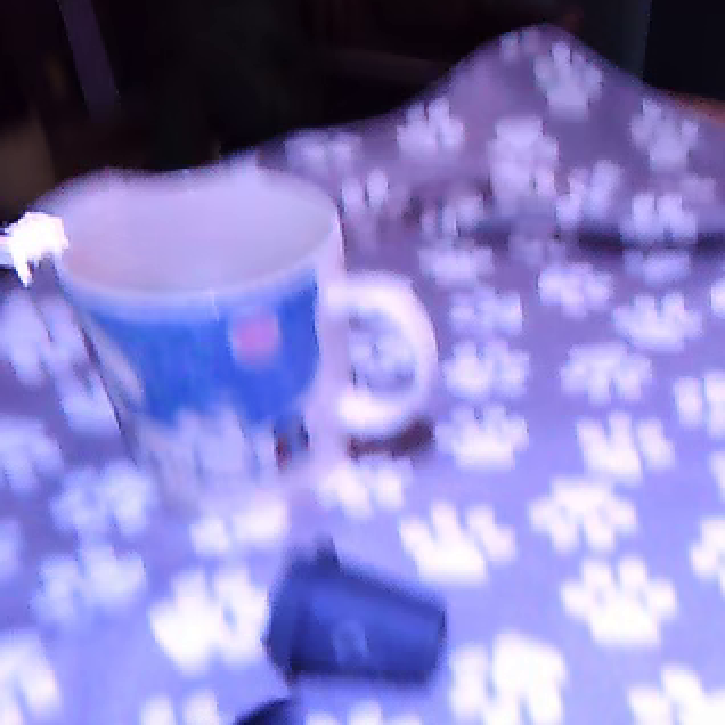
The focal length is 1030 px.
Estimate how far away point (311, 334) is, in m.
0.301
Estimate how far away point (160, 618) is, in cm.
29.4
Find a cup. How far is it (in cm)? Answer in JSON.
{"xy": [194, 349], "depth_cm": 28.3}
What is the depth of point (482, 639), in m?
0.288
